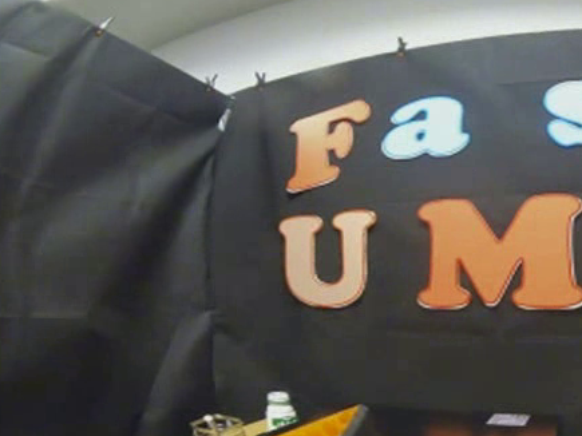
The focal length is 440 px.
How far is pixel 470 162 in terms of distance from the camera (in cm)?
89.9

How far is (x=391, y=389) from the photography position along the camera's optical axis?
34.33 inches

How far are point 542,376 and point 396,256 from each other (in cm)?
43.2

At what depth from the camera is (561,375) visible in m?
0.661

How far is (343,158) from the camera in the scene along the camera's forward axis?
3.650ft

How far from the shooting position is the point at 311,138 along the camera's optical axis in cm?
119.5

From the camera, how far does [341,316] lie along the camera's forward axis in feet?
3.251

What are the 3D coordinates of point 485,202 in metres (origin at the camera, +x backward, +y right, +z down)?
(-0.853, 0.402, -0.042)

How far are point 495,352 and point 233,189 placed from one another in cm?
90.3

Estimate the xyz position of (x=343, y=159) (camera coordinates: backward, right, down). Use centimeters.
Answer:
(-111.1, 12.7, -16.8)

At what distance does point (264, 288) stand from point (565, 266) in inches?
29.74

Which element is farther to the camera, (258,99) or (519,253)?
(258,99)

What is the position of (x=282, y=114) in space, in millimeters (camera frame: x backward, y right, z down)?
(-1294, -43, -348)

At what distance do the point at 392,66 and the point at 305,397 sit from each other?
1.008m

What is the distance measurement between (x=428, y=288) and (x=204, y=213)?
0.784 metres

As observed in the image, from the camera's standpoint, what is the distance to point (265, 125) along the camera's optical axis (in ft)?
4.347

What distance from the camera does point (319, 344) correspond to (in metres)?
1.014

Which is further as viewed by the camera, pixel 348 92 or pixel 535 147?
pixel 348 92

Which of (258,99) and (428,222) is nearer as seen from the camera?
(428,222)

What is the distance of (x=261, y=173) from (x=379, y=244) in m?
0.470

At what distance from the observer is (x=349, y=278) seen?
3.296 ft
